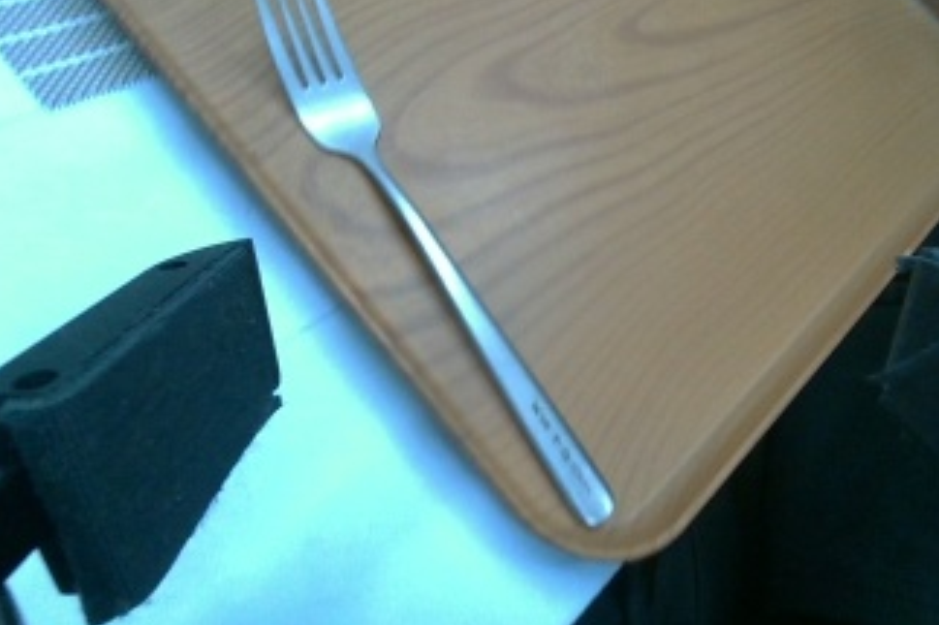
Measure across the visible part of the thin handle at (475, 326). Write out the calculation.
Physical size ≈ 12.9 cm
Edges: (364, 159), (604, 519)
Apparent size = sqrt((604 - 364)^2 + (519 - 159)^2) = 433 px
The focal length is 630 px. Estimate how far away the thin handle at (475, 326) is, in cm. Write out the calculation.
Depth = focal length * physical size / apparent size = 630 * 12.9 / 433 = 18.8 cm
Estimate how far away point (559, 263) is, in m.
0.21
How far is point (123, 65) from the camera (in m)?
0.19
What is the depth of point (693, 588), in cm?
23.5
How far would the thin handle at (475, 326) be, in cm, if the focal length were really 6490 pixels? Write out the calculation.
Depth = focal length * physical size / apparent size = 6490 * 12.9 / 433 = 193.4 cm
